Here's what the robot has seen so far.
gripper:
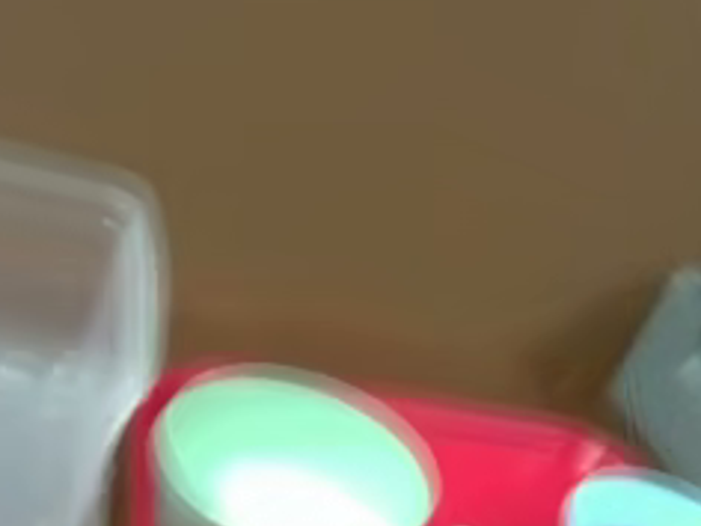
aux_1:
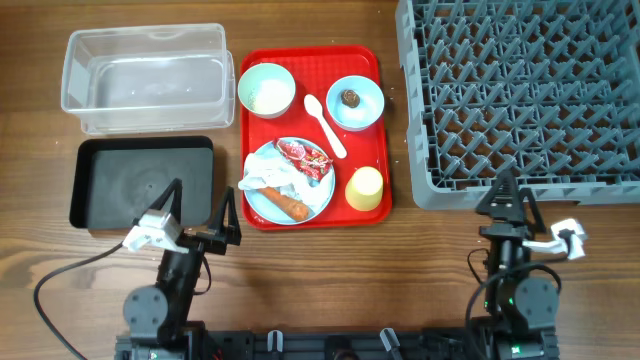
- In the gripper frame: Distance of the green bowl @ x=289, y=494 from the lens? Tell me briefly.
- Roughly 45.5 cm from the viewpoint.
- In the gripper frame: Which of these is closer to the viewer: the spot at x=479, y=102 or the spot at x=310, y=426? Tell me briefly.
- The spot at x=310, y=426 sits closer.
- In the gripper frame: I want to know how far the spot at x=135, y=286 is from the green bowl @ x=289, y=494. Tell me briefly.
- ~12.6 cm
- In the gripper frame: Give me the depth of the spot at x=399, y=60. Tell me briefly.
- Somewhere near 60.1 cm.
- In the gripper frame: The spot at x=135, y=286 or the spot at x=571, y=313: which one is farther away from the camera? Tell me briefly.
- The farther one is the spot at x=571, y=313.
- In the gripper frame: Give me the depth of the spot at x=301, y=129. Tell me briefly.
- 61.1 cm or so.
